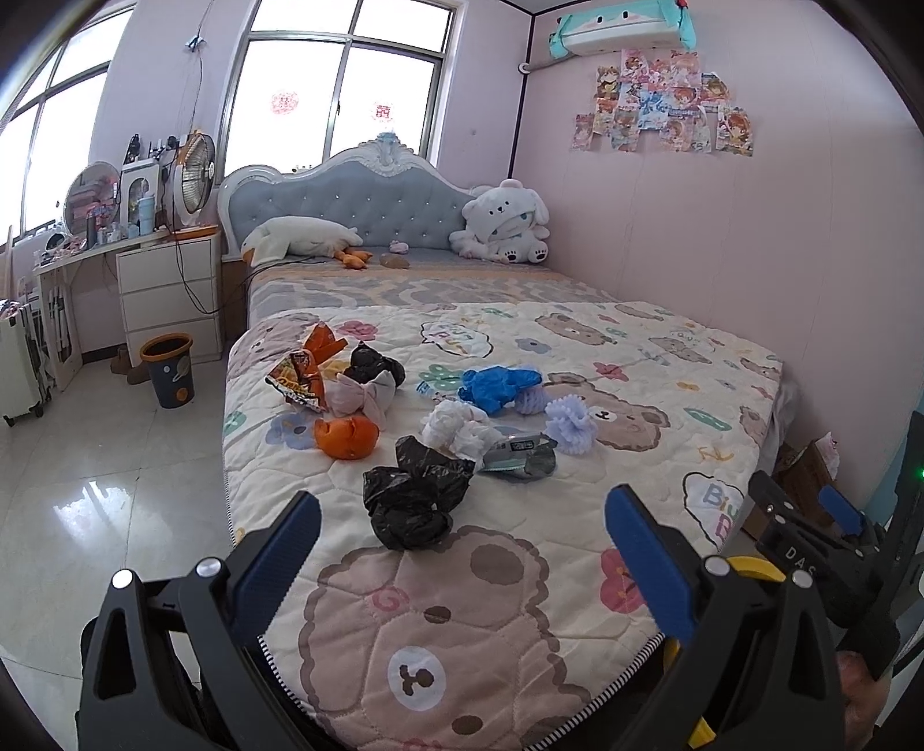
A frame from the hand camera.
(1) how far apart the black bag located at 413,497 and the bed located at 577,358
Use centimetres. Return JSON.
Solution: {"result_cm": 60.0}
(2) Could you tell me whether the orange bag located at 346,435 would fit into a gap 3 cm wide? Return JSON.
Solution: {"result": false}
(3) Given the bed and the black bag located at 413,497, return the one farther from the camera. Return JSON.
Solution: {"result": "bed"}
(4) When you look at this picture and think about how far things are from the camera, which would you say is nearer, the orange-rimmed wastebasket or the orange bag located at 346,435? Return JSON.
Solution: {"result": "orange bag"}
